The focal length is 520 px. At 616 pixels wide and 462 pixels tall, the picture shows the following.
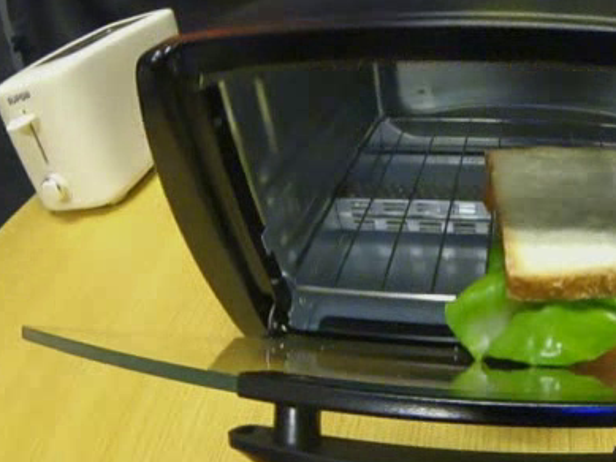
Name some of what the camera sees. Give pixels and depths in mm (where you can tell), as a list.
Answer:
- oven (407, 173)
- sandwich (596, 258): 169 mm

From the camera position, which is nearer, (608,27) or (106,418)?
(608,27)

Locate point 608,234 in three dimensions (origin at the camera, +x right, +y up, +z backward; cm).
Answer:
(11.9, -0.1, -17.7)

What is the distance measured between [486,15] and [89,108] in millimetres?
376

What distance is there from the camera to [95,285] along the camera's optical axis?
0.377 meters

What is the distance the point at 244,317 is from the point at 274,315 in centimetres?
1.5

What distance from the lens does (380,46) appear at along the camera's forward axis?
138mm

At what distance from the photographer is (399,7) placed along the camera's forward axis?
0.148 m

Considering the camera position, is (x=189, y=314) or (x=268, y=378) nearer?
(x=268, y=378)

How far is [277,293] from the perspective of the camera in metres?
0.249

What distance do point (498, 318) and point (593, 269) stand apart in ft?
0.151

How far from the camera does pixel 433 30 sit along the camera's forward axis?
0.130m

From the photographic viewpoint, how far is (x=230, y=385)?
275 millimetres

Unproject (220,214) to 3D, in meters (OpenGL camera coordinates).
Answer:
(-0.037, 0.008, -0.212)

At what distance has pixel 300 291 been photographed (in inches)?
10.55

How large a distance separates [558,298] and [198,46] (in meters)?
0.171

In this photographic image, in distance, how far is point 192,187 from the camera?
20.3cm

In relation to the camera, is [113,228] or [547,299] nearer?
[547,299]
